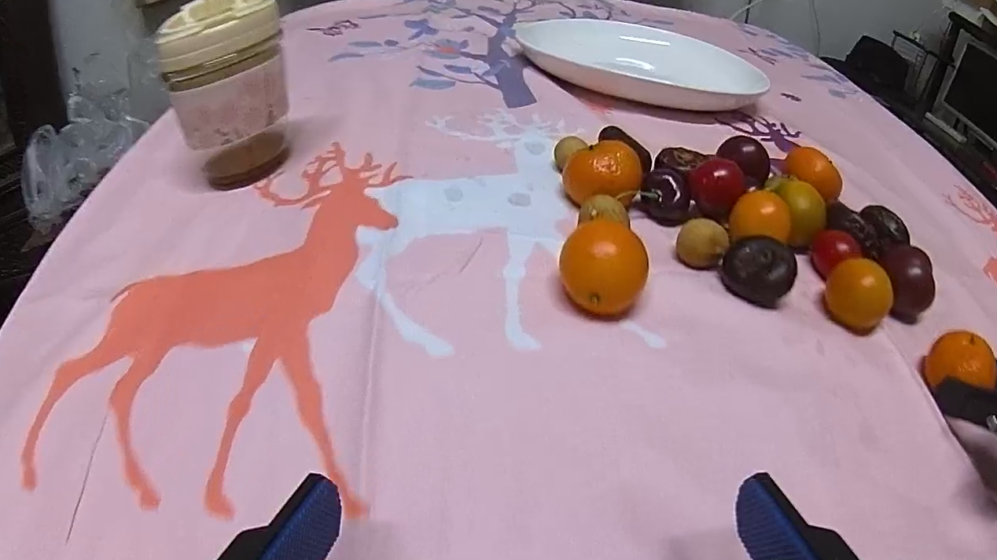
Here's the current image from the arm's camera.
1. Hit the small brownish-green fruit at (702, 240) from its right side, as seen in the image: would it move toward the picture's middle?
yes
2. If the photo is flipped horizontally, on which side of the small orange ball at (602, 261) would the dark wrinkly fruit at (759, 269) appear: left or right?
left
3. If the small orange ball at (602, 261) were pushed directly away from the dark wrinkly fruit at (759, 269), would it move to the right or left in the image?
left
